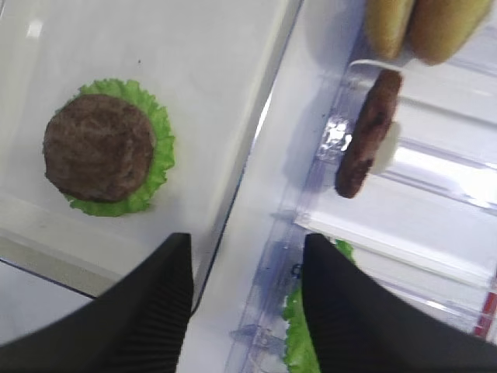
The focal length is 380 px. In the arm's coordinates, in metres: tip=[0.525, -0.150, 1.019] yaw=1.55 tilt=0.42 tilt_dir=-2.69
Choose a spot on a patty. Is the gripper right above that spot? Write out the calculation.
Patty: at (99, 139)
Spot straight below the gripper: (295, 202)
Error right in the image ~ -0.155 m
Error up in the image ~ 0.051 m
Image right, in the arm's axes = (cos(yaw), sin(yaw)) = (cos(1.55), sin(1.55)) = (0.021, 1.000)
Image up, in the arm's axes = (-sin(yaw), cos(yaw)) = (-1.000, 0.021)
Move = error right * image right + error up * image up = -0.155 * (0.021, 1.000) + 0.051 * (-1.000, 0.021) = (-0.054, -0.154) m
Goal = tip + move = (0.525, -0.150) + (-0.054, -0.154) = (0.471, -0.304) m
Length of the move = sqrt((-0.054)**2 + (-0.154)**2) = 0.163 m
Lined up (within 0.02 m)? 0.163 >= 0.02, so no
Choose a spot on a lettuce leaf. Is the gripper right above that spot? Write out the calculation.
Lettuce leaf: at (300, 360)
Spot straight below the gripper: (295, 202)
Error right in the image ~ 0.008 m
Error up in the image ~ -0.115 m
Image right, in the arm's axes = (cos(yaw), sin(yaw)) = (cos(1.55), sin(1.55)) = (0.021, 1.000)
Image up, in the arm's axes = (-sin(yaw), cos(yaw)) = (-1.000, 0.021)
Move = error right * image right + error up * image up = 0.008 * (0.021, 1.000) + (-0.115) * (-1.000, 0.021) = (0.115, 0.006) m
Goal = tip + move = (0.525, -0.150) + (0.115, 0.006) = (0.640, -0.144) m
Length of the move = sqrt(0.115**2 + 0.006**2) = 0.115 m
Lined up (within 0.02 m)? 0.115 >= 0.02, so no
